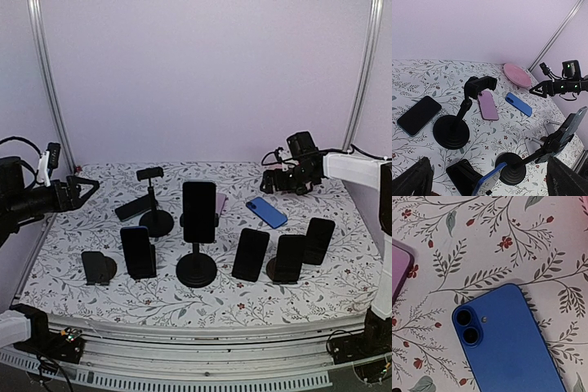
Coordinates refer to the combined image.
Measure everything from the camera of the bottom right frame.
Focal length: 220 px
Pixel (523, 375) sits 0.184 meters from the camera.
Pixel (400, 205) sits 0.264 meters from the camera.
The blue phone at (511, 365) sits 0.188 meters from the camera.
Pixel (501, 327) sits 0.197 meters from the camera.
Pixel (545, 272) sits 0.203 meters from the camera.
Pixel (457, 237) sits 0.232 meters from the camera.
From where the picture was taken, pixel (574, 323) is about 0.188 meters away.
